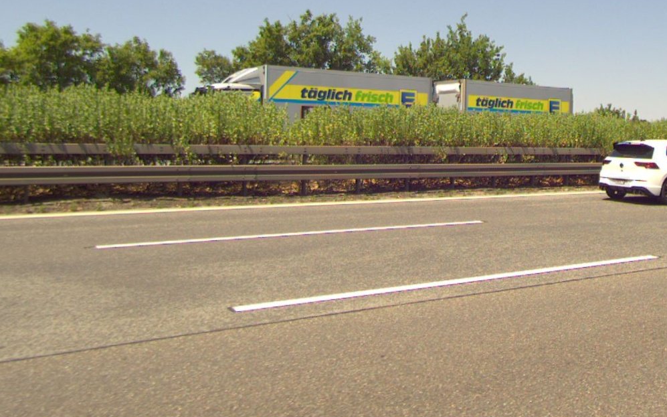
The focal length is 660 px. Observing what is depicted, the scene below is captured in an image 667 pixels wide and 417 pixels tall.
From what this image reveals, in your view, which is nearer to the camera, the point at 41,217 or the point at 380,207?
the point at 41,217

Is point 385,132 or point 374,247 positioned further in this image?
point 385,132

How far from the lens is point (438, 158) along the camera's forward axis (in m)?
16.5

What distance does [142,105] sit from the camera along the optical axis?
44.5 feet

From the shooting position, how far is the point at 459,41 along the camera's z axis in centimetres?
4221

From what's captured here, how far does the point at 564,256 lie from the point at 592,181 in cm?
610

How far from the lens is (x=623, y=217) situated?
36.6 feet

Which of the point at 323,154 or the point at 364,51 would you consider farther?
the point at 364,51

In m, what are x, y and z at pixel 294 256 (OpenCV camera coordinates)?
(-0.43, 0.52, 7.82)

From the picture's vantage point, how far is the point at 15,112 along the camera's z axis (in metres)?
12.7

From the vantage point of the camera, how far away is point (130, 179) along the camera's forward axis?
14.4 m

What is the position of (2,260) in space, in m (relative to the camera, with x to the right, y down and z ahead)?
(-3.46, 0.50, 7.70)

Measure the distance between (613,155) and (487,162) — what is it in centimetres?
381

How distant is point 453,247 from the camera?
8242mm

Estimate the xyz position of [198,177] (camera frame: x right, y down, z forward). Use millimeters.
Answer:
(-2775, -655, 14381)

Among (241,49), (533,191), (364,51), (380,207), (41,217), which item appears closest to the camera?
(41,217)

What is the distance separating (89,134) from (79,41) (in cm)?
2220

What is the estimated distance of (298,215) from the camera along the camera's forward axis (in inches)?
451

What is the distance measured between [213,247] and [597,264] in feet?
14.9

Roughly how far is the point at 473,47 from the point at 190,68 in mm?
18897

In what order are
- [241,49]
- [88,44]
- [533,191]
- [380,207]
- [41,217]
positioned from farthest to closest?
[241,49] → [88,44] → [533,191] → [380,207] → [41,217]

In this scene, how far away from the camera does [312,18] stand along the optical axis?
38.0 meters

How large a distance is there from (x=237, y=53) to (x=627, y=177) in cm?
2967
